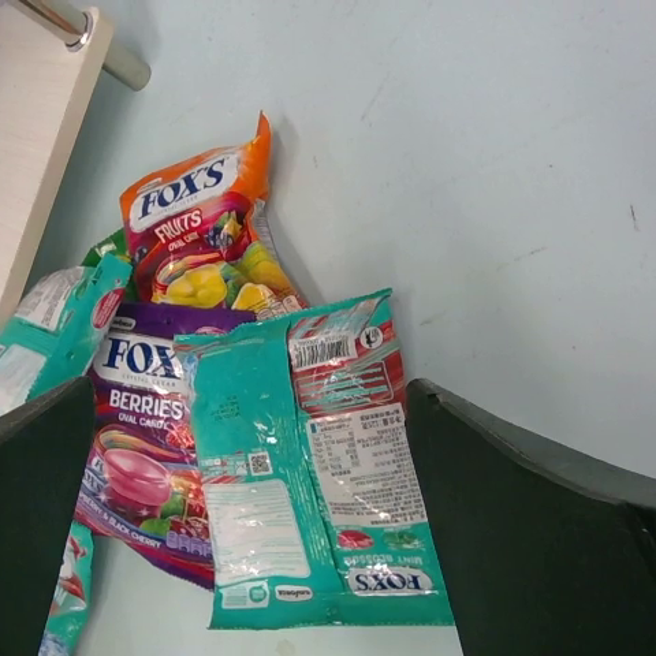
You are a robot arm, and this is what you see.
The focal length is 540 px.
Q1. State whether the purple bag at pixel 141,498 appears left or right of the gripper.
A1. Left.

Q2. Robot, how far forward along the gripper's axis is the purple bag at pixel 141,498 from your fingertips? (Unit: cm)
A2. 5.0 centimeters.

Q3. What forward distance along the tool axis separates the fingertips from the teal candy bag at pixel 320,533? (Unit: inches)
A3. 0.5 inches.

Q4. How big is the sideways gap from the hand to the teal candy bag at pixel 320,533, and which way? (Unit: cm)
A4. 3.7 centimeters to the right.

